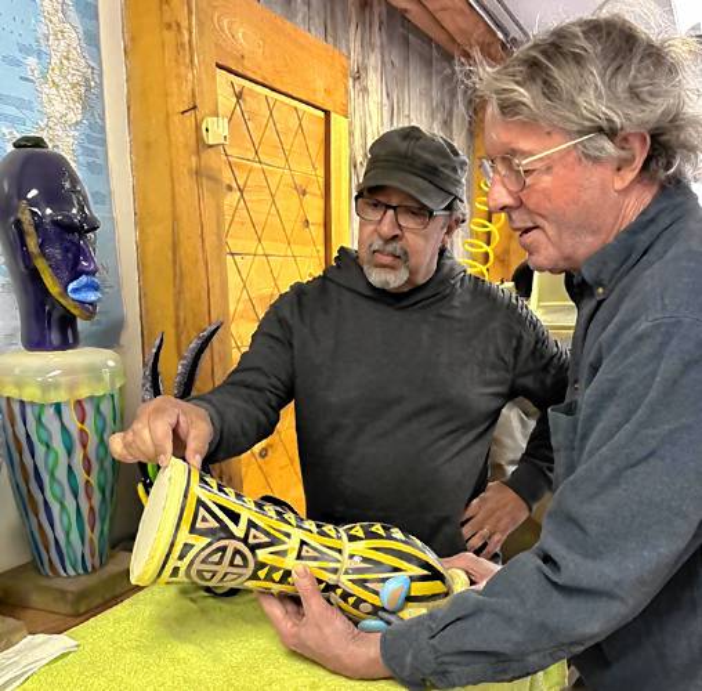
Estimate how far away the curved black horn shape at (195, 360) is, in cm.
105.2
